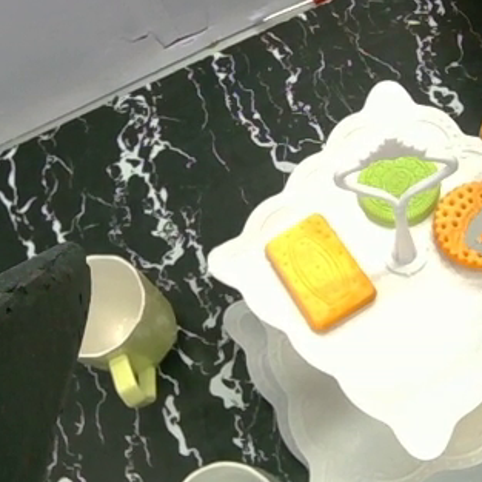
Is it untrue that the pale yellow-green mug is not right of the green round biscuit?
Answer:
no
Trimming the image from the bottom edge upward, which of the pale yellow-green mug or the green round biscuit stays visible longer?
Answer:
the green round biscuit
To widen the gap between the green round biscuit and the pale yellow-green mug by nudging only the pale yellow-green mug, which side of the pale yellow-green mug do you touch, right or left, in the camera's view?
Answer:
right
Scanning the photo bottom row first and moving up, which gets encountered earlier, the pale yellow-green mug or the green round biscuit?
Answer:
the pale yellow-green mug
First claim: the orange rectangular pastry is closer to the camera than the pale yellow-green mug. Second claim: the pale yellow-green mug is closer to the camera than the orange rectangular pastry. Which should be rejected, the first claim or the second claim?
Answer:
the second claim
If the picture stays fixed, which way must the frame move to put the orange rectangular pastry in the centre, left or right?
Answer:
right
